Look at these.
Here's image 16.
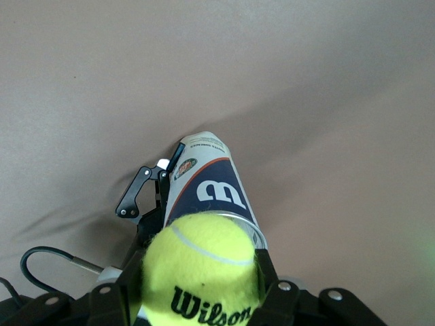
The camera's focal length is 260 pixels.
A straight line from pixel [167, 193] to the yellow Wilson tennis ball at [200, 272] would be 7.0 inches long.
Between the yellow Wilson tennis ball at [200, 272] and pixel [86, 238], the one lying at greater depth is pixel [86, 238].
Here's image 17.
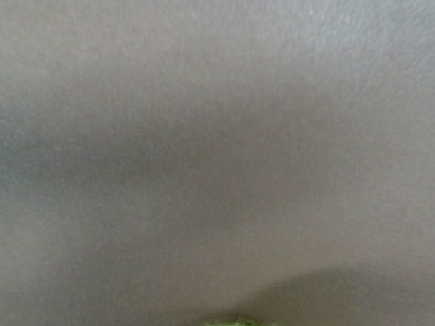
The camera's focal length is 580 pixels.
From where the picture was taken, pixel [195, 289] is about 6.3 inches away.
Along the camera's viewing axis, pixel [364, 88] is 5.7 inches out.
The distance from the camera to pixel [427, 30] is 5.5 inches.
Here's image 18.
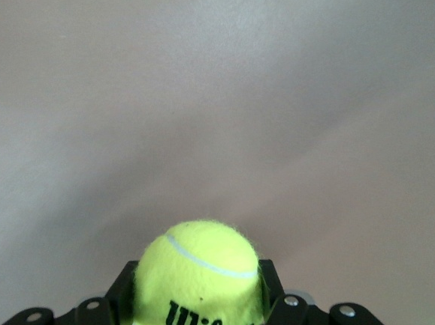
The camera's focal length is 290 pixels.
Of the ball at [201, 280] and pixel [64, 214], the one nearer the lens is the ball at [201, 280].
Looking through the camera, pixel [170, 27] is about 11.0 inches away.
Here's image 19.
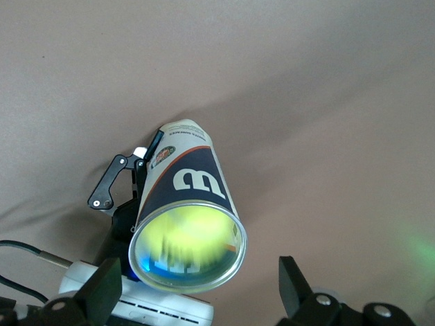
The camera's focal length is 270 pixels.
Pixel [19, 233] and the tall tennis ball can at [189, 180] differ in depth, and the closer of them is the tall tennis ball can at [189, 180].
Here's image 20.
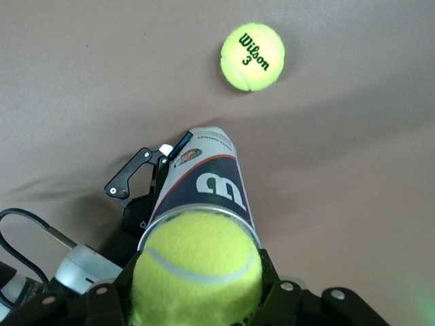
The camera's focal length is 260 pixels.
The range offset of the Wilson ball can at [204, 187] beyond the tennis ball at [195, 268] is 2.2 inches.
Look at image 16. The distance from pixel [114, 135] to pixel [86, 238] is 6.8 inches.
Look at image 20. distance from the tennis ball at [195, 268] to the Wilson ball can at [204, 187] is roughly 2.5 inches
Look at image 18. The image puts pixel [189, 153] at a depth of 12.3 inches.
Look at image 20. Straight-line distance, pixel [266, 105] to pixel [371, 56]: 5.4 inches.
